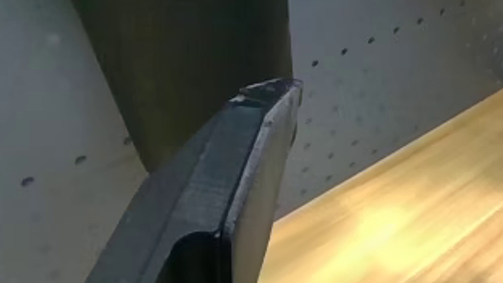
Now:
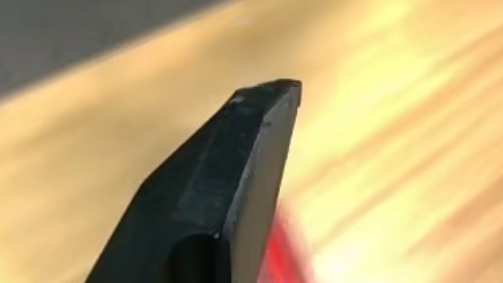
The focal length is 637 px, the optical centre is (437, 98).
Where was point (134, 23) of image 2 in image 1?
hidden
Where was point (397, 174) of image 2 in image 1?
out of view
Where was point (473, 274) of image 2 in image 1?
out of view
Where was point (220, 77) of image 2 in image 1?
out of view
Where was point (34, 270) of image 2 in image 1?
out of view
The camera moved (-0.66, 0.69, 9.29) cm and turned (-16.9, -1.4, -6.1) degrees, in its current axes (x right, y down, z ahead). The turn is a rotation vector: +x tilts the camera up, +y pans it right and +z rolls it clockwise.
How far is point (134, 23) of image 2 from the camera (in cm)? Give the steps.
Match in image 1: hidden, so can't triangulate
Depth by eye ≈ 31.7 cm
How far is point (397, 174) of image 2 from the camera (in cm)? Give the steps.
Match in image 1: out of view, so can't triangulate
Depth by eye ≈ 35.0 cm
